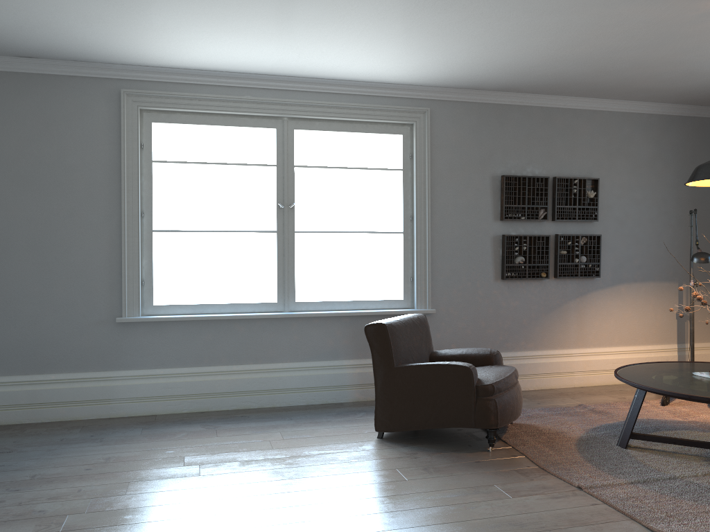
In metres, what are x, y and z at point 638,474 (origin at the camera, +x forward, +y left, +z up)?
(3.41, -1.58, -1.18)

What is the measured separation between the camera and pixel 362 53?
179 inches

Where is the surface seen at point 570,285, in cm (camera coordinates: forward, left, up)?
(586, -206, -22)

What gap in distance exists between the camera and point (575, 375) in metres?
5.82

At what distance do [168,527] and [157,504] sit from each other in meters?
0.30

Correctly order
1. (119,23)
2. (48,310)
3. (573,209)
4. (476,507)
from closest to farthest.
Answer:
(476,507) → (119,23) → (48,310) → (573,209)

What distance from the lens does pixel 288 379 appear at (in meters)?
5.12

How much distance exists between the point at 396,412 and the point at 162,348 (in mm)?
2019

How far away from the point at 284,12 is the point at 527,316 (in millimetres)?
3496

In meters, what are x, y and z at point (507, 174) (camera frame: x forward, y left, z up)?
(5.68, -1.41, 0.81)

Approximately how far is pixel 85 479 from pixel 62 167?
2444 millimetres

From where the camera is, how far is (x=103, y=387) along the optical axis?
15.6 ft

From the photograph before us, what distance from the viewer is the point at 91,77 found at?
4775 millimetres

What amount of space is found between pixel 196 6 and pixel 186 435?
9.22 feet

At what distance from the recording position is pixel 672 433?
417 centimetres

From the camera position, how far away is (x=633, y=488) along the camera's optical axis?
10.5ft

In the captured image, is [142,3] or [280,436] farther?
[280,436]

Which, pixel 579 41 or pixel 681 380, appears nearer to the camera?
pixel 681 380

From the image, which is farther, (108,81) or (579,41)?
(108,81)

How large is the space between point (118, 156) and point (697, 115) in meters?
5.54

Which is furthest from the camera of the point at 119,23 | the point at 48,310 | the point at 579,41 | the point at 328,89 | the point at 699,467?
the point at 328,89

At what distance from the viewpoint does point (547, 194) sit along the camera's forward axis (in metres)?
5.72

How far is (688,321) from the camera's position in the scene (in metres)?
6.20
